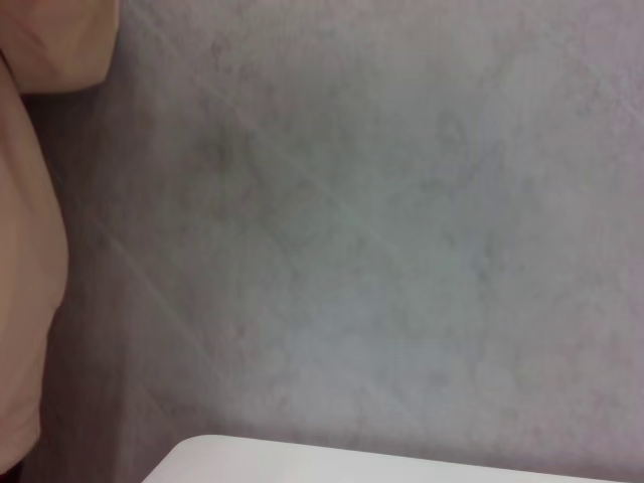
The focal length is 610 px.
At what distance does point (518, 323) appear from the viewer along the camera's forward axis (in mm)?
502

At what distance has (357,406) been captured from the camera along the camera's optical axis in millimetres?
543

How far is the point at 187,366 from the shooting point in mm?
579

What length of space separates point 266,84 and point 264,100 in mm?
14

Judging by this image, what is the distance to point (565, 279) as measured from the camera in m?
0.489

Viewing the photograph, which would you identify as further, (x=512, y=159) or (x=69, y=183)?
(x=69, y=183)

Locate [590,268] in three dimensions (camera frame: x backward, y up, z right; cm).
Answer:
(-48.4, -1.9, 21.5)

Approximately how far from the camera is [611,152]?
0.471m

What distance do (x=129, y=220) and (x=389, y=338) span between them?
26.5 cm

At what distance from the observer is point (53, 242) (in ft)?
1.599

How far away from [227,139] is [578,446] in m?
0.390

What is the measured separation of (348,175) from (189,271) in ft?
0.569

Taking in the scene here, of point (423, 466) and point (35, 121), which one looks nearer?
point (423, 466)

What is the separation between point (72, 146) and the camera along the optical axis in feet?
1.918

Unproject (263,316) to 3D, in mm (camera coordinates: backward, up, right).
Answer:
(-555, -66, -47)

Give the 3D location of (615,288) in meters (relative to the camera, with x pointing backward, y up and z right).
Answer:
(-0.481, -0.034, 0.233)

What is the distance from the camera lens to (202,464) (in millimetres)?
490

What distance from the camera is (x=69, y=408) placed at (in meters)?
0.617

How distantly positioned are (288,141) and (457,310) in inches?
8.01

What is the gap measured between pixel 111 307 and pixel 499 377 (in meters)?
0.362
